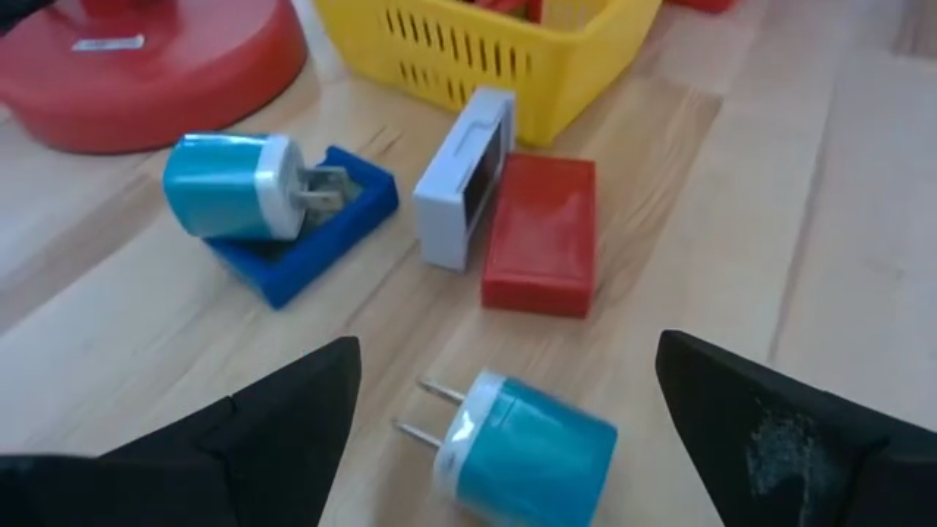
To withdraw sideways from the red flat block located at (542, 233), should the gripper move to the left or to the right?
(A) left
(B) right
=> A
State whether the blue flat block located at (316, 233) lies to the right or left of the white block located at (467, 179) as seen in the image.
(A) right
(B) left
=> B
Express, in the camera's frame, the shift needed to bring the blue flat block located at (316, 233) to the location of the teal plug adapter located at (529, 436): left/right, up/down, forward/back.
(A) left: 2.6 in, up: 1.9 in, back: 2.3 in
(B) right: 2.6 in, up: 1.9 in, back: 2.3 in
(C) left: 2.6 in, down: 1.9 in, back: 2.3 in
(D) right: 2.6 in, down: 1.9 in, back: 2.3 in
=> D
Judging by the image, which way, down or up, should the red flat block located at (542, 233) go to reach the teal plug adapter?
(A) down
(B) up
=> A
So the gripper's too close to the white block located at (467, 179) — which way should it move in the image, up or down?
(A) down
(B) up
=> A
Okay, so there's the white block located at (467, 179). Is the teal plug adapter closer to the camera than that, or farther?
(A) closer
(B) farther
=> A
